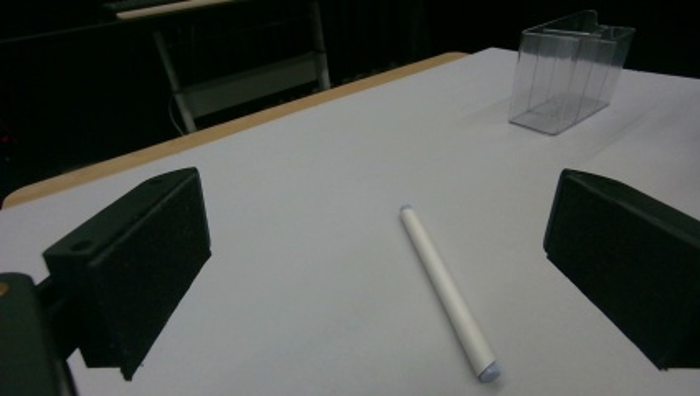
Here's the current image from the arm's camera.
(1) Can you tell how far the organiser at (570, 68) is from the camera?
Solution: 358mm
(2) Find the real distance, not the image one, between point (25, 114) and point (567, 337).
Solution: 2159mm
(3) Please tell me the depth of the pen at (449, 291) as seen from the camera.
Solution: 225mm
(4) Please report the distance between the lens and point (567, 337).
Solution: 203mm
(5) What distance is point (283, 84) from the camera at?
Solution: 1957mm
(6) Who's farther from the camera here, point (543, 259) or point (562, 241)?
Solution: point (543, 259)
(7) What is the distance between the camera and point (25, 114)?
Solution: 1599mm
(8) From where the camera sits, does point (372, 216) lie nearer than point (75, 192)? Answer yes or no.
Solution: yes
